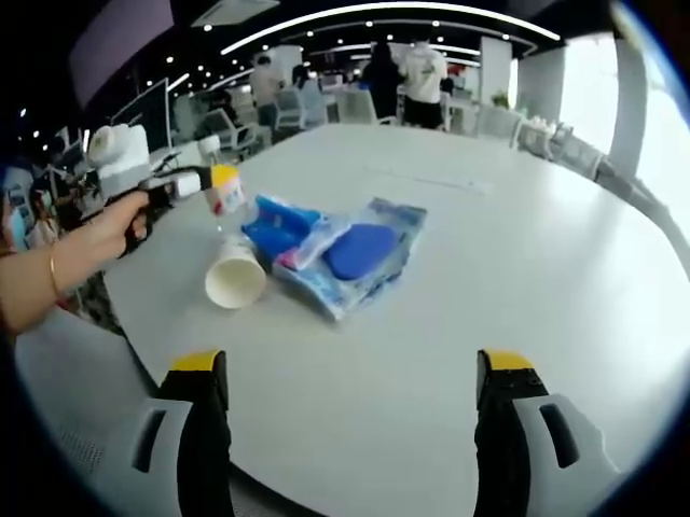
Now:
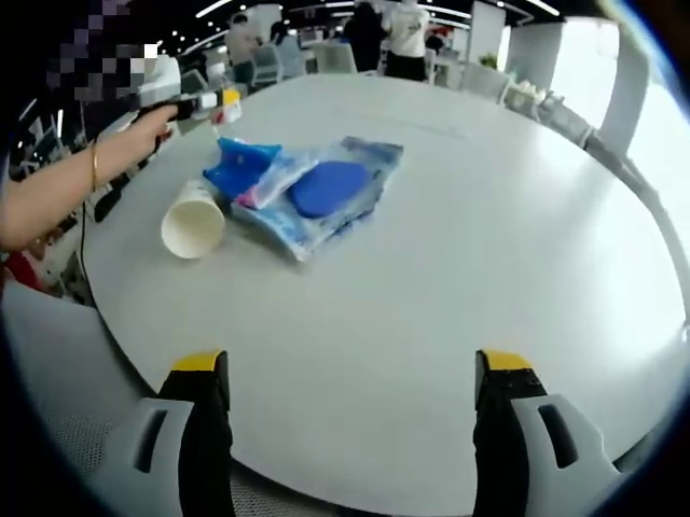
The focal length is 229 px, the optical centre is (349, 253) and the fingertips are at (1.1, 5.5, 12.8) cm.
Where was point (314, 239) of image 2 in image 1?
[349, 300]
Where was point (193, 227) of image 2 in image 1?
[236, 282]
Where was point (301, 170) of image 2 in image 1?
[336, 234]
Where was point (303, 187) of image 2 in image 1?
[338, 250]
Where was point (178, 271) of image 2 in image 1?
[217, 319]
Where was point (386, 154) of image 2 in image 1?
[412, 217]
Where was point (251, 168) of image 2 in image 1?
[289, 229]
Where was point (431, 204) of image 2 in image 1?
[453, 264]
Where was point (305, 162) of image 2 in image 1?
[340, 226]
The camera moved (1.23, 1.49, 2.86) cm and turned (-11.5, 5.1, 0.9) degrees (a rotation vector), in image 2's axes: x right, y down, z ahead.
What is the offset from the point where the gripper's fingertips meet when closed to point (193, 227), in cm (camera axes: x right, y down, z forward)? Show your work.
Match in image 1: (236, 282)
Lens distortion: too large to triangulate
Depth ≈ 19.1 cm
Right of the camera ≈ -15.8 cm
Down from the camera ≈ -2.6 cm
Offset = (right, down, depth) - fingertips = (-15.8, -2.6, 19.1) - (1.1, 5.5, 12.8) = (-16.9, -8.1, 6.3) cm
If I closed now, would that point be between the fingertips? no
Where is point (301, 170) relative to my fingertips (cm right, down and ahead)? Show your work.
Match in image 1: (336, 234)
Lens distortion: too large to triangulate
Depth ≈ 23.1 cm
Right of the camera ≈ -5.2 cm
Down from the camera ≈ -8.9 cm
Offset = (right, down, depth) - fingertips = (-5.2, -8.9, 23.1) - (1.1, 5.5, 12.8) = (-6.3, -14.4, 10.3) cm
If I closed now, would that point be between the fingertips? no
